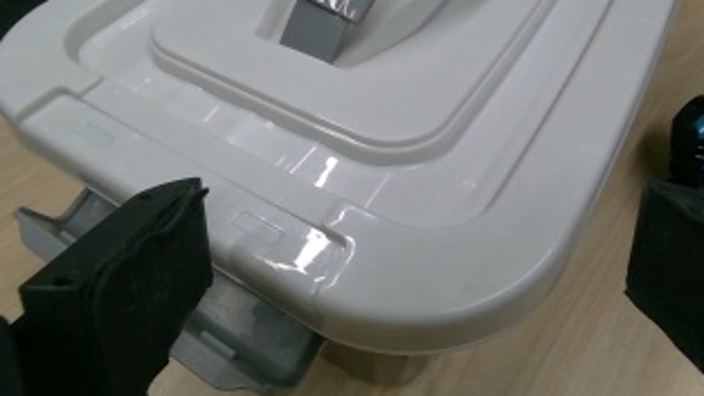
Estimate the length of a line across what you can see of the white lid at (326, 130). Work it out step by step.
Physical span ≈ 15.5 cm
Edges: (19, 130), (624, 130)
Apparent span = 624 − 19 = 605 px
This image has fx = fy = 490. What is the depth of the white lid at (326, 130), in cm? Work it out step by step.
Depth = focal length × physical span ÷ apparent span = 490 × 15.5 ÷ 605 = 12.6 cm
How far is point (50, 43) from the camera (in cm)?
15.0
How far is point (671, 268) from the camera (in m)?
0.082
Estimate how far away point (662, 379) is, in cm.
20.9
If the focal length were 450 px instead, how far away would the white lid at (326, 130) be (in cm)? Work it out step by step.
Depth = focal length × physical span ÷ apparent span = 450 × 15.5 ÷ 605 = 11.5 cm
